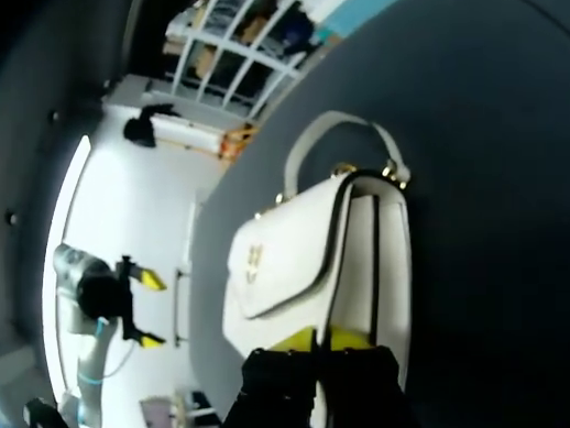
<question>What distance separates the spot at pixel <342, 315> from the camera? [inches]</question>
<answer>Around 4.3 in.</answer>
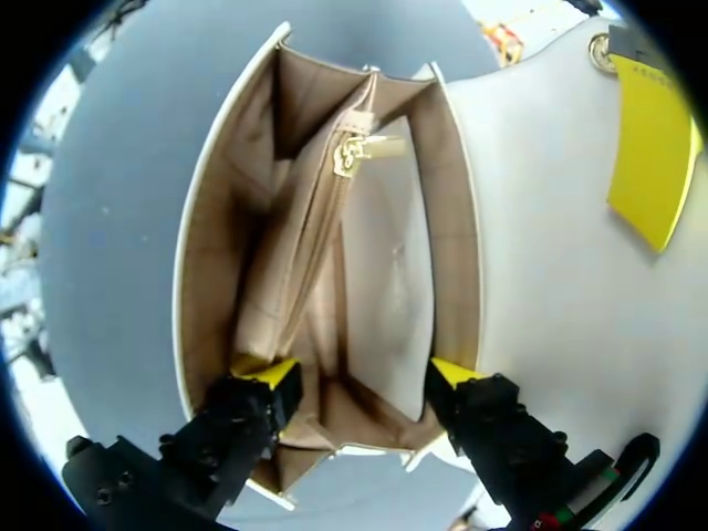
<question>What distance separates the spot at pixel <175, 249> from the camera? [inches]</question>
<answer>Around 5.0 in.</answer>
